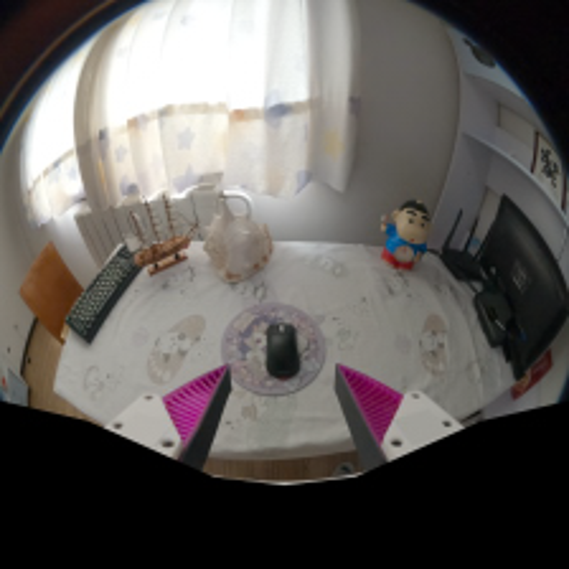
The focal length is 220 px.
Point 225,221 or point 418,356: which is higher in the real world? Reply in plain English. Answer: The one that's higher is point 225,221.
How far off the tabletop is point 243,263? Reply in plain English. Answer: Point 243,263 is 4.9 cm above the tabletop.
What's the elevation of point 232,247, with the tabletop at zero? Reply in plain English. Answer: Measured up from the tabletop, point 232,247 is at 8.9 cm.
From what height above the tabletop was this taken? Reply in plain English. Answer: The lens's height over the tabletop is 43.1 cm.
